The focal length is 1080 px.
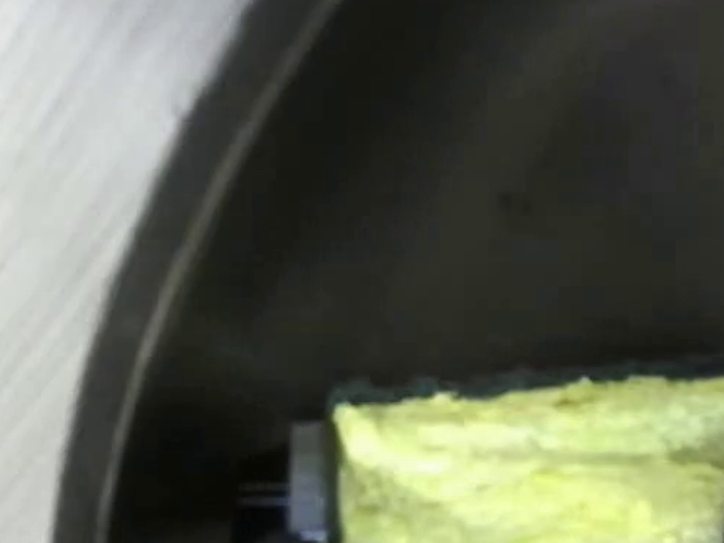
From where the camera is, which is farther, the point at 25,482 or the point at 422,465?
the point at 25,482

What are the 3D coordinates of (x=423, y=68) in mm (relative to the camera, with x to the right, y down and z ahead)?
(8, -28, 154)

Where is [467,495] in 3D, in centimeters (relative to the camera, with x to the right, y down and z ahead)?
(1.5, 3.2, 15.4)

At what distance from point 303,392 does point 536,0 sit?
2.72 inches

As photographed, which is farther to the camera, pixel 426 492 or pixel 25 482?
pixel 25 482

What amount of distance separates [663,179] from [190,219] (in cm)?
7.1

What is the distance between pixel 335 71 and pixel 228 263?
0.034 m

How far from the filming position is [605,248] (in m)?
0.163

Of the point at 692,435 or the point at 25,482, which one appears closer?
the point at 692,435

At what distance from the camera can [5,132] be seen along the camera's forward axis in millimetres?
165

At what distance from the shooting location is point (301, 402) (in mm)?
175

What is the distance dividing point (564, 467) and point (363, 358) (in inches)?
1.42

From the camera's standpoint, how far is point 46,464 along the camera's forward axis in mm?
189

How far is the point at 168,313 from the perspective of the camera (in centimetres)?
16.9

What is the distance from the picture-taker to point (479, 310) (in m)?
0.167

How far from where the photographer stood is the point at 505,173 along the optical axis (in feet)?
0.523

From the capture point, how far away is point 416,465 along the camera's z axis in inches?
6.01

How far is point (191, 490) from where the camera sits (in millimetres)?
179

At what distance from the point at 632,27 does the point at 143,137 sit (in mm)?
72

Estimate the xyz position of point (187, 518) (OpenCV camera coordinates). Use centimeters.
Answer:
(-3.0, 4.2, 18.0)

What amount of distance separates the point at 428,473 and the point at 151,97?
0.224 ft
